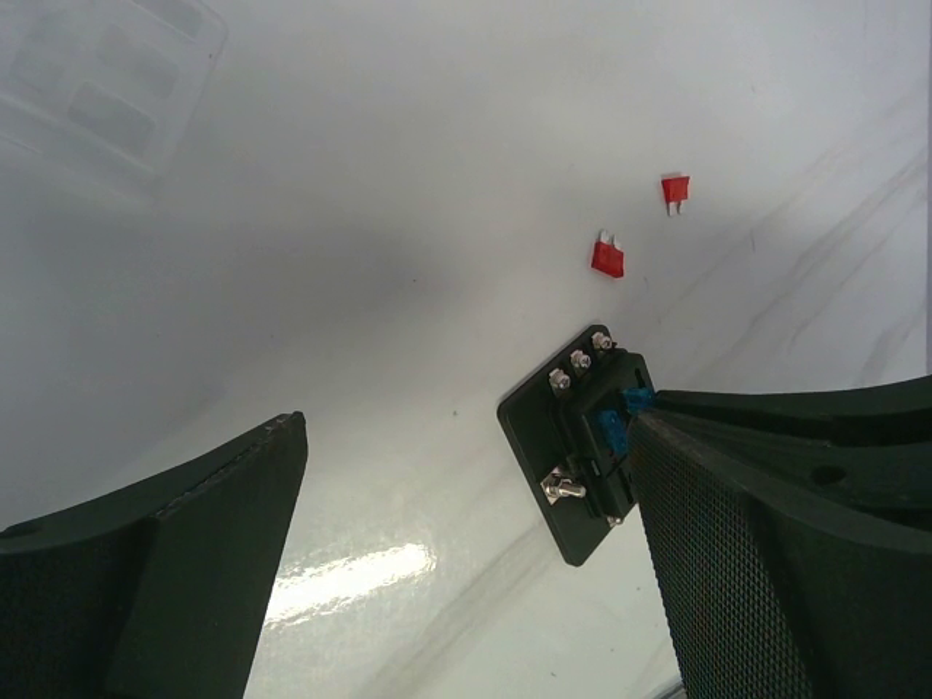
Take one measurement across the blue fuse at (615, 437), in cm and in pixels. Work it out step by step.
Actual size ≈ 2.1 cm
Edges: (606, 410), (622, 456)
Size in pixels = sqrt((622 - 606)^2 + (456 - 410)^2) = 49 px
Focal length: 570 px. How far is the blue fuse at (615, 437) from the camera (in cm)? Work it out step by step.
Distance from the camera = focal length * actual size / size in pixels = 570 * 2.1 / 49 = 24.4 cm
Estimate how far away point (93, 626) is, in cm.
6.8
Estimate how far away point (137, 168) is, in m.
0.149
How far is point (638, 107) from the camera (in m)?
0.275
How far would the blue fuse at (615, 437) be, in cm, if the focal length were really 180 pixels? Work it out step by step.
Distance from the camera = focal length * actual size / size in pixels = 180 * 2.1 / 49 = 7.7 cm
